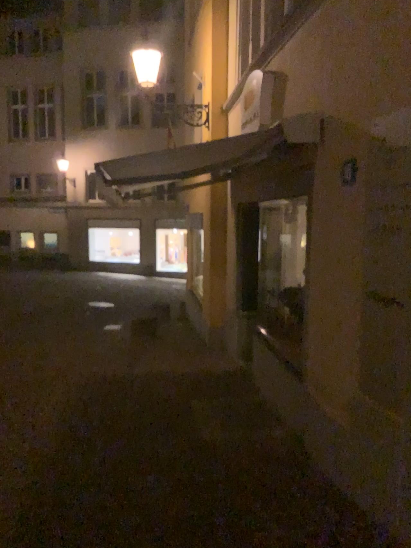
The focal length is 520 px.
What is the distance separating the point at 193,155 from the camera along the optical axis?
14.4ft

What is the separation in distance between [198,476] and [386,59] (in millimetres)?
2844

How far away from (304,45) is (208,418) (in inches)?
127

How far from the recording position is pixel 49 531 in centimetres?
288

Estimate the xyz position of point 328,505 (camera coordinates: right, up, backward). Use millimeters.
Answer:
(735, -1381, -3081)

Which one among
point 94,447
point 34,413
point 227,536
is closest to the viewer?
point 227,536

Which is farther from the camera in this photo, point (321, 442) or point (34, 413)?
point (34, 413)

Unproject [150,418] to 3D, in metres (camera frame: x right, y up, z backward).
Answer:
(-0.50, -1.31, -4.66)

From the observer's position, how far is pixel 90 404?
4.92m

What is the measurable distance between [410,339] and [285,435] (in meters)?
1.93

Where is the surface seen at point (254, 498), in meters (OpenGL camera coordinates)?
(0.30, -1.40, -3.23)

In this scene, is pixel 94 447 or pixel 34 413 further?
pixel 34 413

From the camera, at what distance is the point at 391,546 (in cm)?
262

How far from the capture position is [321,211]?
3707mm

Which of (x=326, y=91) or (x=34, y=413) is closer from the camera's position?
(x=326, y=91)

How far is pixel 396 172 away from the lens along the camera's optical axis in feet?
9.03

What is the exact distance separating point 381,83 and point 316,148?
888 mm

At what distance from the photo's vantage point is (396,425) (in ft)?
9.06

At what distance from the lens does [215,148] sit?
4295 mm

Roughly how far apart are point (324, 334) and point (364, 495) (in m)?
1.11

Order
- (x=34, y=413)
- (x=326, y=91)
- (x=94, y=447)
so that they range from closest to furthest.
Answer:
(x=326, y=91) → (x=94, y=447) → (x=34, y=413)

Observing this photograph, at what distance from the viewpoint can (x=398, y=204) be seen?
2.75 m

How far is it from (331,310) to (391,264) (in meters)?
0.89
